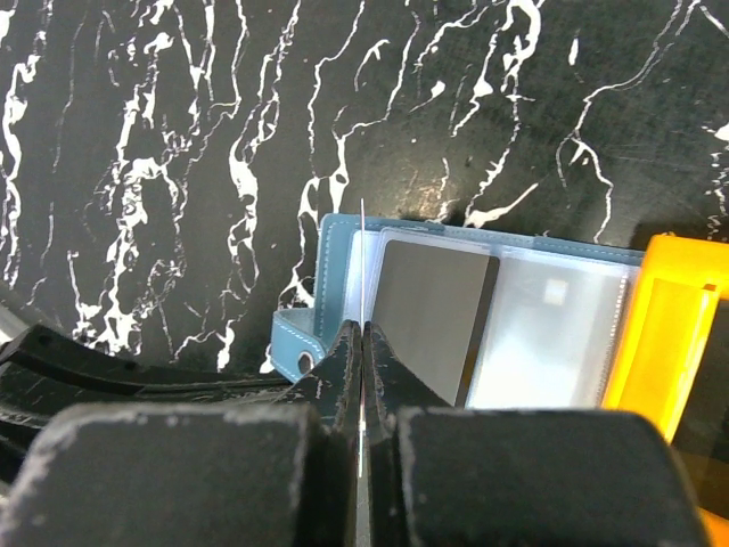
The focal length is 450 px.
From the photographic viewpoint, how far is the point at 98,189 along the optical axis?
0.31 metres

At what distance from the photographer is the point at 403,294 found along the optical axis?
8.07 inches

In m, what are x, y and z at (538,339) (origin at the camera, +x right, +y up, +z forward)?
(0.078, -0.028, 0.205)

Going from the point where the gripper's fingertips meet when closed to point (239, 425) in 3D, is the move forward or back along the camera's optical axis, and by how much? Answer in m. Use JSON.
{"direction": "back", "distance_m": 0.115}

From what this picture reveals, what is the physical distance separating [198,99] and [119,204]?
0.322 ft

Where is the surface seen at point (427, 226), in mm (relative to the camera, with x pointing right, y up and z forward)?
(27, 24, 206)

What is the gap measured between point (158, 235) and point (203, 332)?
71 mm

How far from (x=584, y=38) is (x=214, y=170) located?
0.21 metres

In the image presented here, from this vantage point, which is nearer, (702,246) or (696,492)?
(702,246)

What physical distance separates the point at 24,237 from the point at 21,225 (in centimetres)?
1.0

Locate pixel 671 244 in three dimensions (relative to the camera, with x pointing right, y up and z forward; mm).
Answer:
(105, 12, 153)

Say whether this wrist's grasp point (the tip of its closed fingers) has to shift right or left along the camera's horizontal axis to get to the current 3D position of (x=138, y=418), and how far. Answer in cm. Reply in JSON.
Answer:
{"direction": "left", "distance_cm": 1.6}

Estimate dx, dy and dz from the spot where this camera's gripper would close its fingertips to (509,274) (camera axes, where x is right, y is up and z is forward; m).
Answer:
(0.067, 0.021, 0.058)

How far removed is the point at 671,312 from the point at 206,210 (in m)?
0.25

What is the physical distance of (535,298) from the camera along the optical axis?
0.20 metres

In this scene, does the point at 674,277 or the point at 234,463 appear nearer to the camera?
the point at 234,463

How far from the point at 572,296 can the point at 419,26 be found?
145mm

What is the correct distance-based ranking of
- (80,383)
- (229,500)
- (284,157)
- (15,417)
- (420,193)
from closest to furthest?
(229,500)
(15,417)
(80,383)
(420,193)
(284,157)

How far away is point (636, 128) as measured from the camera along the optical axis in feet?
0.60

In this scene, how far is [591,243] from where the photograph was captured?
7.65 inches

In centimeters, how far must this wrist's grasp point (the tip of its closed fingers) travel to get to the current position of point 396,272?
5.8

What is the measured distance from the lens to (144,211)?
0.30m

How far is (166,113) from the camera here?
0.28 meters

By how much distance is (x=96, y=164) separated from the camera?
310 mm

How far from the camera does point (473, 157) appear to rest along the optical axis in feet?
0.69

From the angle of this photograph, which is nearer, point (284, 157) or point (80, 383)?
point (80, 383)

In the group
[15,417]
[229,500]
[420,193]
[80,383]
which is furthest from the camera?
[420,193]
